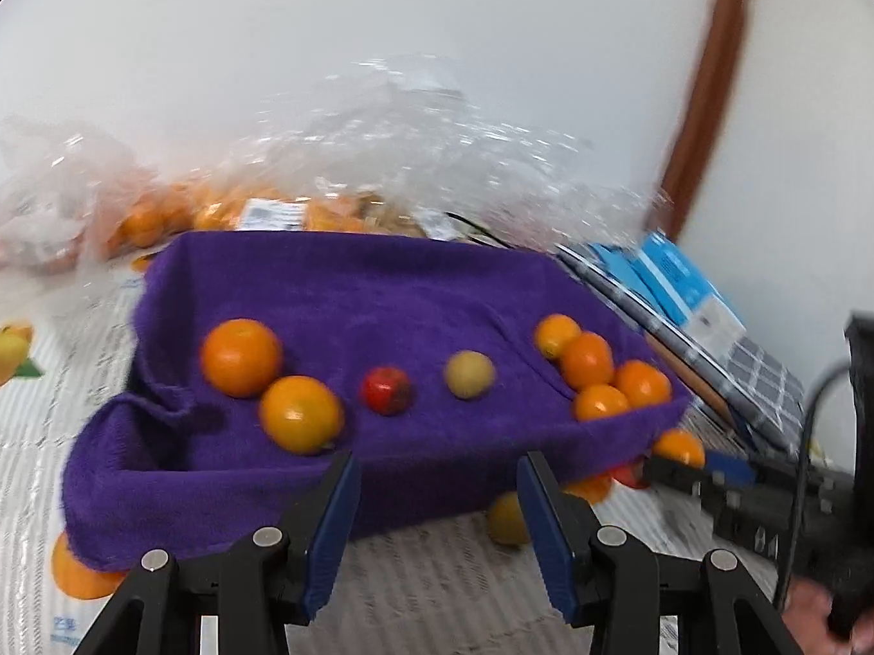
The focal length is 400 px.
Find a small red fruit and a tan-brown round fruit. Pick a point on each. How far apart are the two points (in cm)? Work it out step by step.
Small red fruit: pixel (386, 391), depth ≈ 19.0 cm
Tan-brown round fruit: pixel (468, 370), depth ≈ 21.3 cm
Gap in the image plane ≈ 4.3 cm
Depth gap = 21.3 − 19.0 = 2.3 cm
Distance = √(gap in the image plane² + depth gap²) = √(4.3² + 2.3²) = 4.9 cm
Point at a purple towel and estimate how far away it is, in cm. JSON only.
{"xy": [179, 492], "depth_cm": 10.3}
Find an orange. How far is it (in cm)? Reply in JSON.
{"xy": [243, 358], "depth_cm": 16.6}
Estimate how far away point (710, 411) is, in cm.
28.2
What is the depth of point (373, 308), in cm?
26.9
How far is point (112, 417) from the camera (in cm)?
10.9
